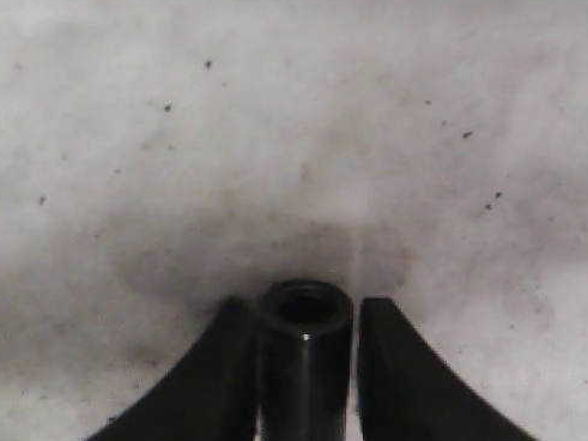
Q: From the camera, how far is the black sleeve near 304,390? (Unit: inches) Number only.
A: 4.3
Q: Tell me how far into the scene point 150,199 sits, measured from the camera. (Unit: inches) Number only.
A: 4.1
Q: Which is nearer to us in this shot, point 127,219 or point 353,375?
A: point 127,219
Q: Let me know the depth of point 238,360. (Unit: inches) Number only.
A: 3.6
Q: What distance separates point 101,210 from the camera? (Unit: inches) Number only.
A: 4.1
